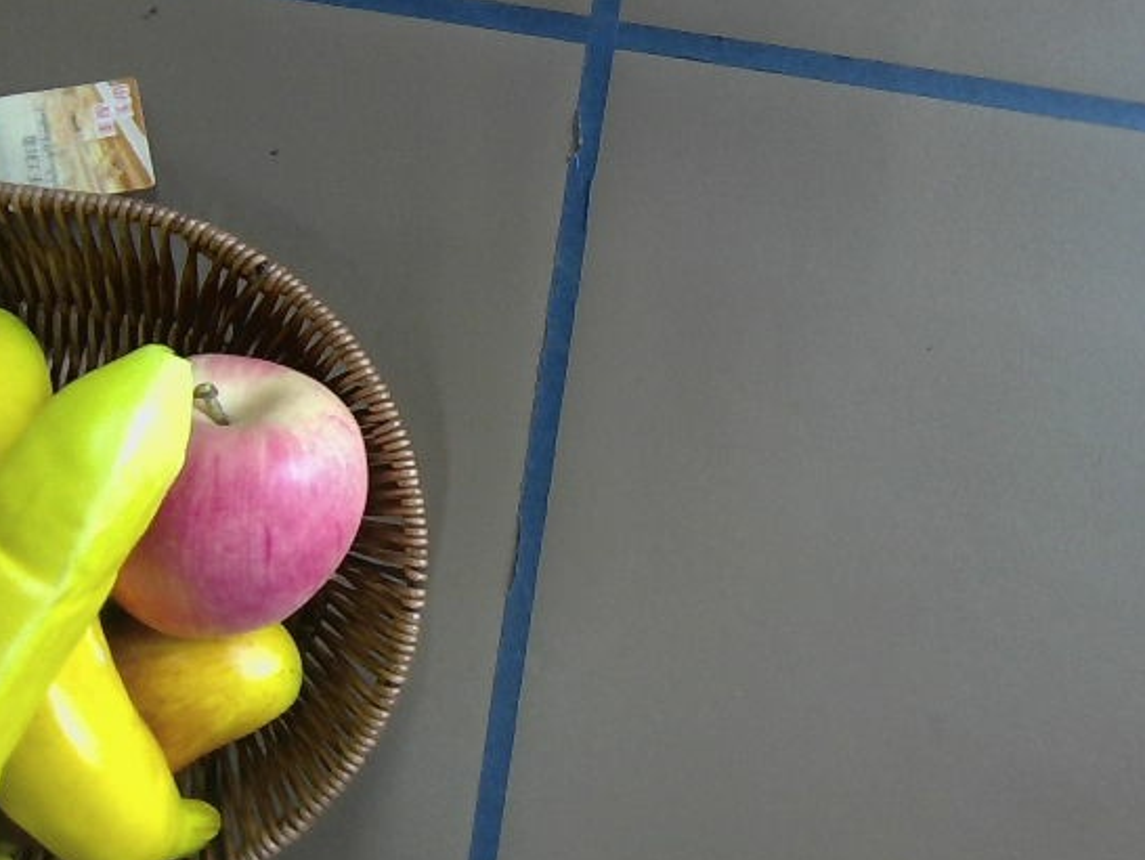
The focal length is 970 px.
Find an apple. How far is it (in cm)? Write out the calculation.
Position in the image: (252, 529)
Edges: (211, 635), (297, 372)
Apparent size = sqrt((297 - 211)^2 + (635 - 372)^2) = 277 px
Actual size ≈ 7.9 cm
Distance from the camera = focal length * actual size / apparent size = 970 * 7.9 / 277 = 27.7 cm
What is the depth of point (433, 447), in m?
0.349
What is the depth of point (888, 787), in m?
0.358
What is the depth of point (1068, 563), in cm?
35.9
